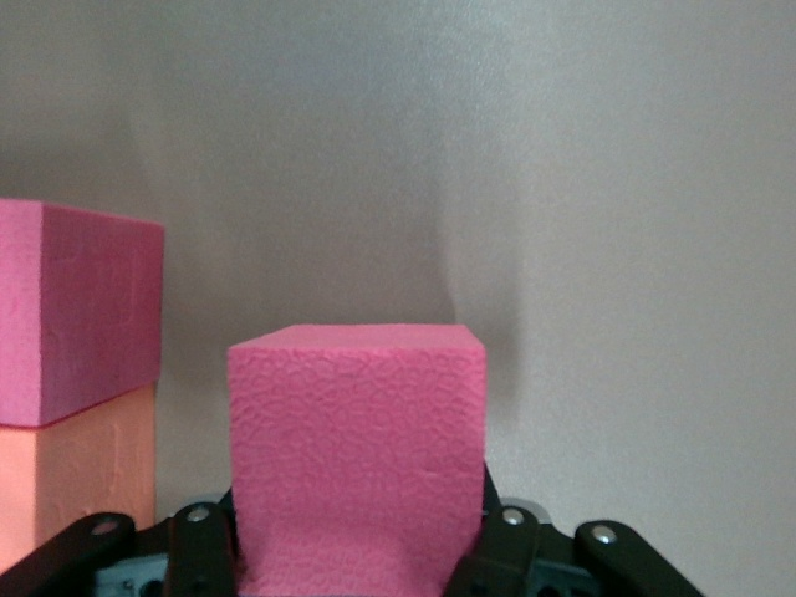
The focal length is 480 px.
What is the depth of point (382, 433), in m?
0.103
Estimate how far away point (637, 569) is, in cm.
9.5
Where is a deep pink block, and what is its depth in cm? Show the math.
Pixel: (81, 273)
Edge pixels: (82, 210), (82, 408)
Apparent span = 408 - 210 = 198 px
Physical span: about 5.9 cm
Distance from the camera = focal length * physical span / apparent span = 480 * 5.9 / 198 = 14.3 cm
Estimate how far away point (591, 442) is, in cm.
18.1
